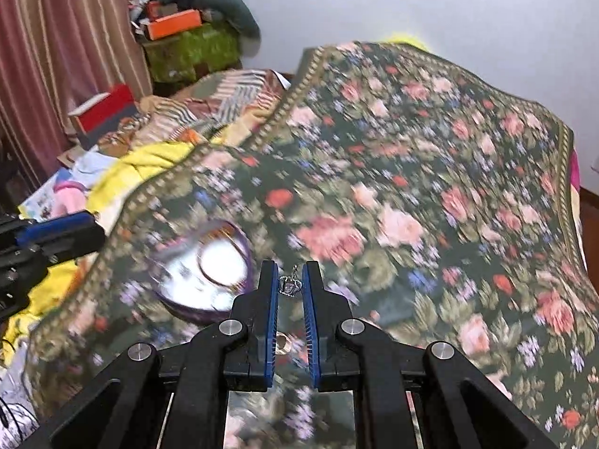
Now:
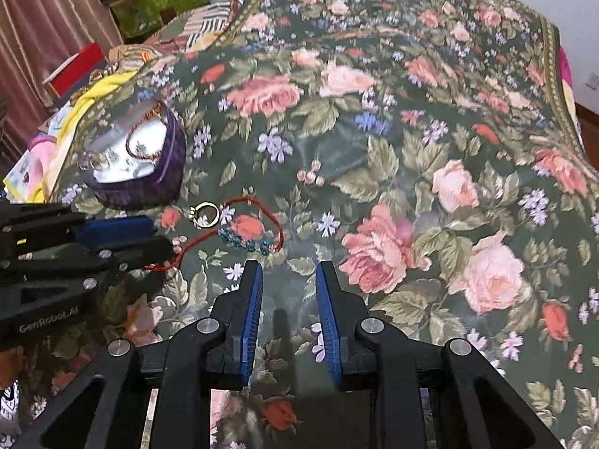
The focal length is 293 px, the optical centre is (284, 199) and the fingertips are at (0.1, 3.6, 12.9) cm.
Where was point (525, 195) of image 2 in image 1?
[523, 342]
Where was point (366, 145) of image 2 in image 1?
[415, 301]
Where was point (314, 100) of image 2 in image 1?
[374, 249]
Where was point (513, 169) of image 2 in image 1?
[518, 318]
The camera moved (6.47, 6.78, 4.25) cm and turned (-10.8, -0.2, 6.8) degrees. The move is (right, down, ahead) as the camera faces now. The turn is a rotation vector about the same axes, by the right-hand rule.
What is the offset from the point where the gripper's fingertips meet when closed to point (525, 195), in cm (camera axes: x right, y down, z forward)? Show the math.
Match in image 1: (523, 342)
Lens distortion: too large to triangulate
Depth ~ 14.0 cm
Right of the camera ~ 15.5 cm
Down from the camera ~ -0.2 cm
Offset = (right, down, depth) - fingertips = (15.5, -0.2, 14.0) - (0.1, 3.6, 12.9) = (15.4, -3.8, 1.1) cm
Is that point where the fingertips would close? no
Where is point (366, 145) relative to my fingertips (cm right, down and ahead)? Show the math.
Match in image 1: (415, 301)
Lens distortion: too large to triangulate
Depth ~ 19.4 cm
Right of the camera ~ 5.7 cm
Down from the camera ~ -3.7 cm
Offset = (right, down, depth) - fingertips = (5.7, -3.7, 19.4) - (0.1, 3.6, 12.9) = (5.6, -7.3, 6.5) cm
Is that point where the fingertips would close? no
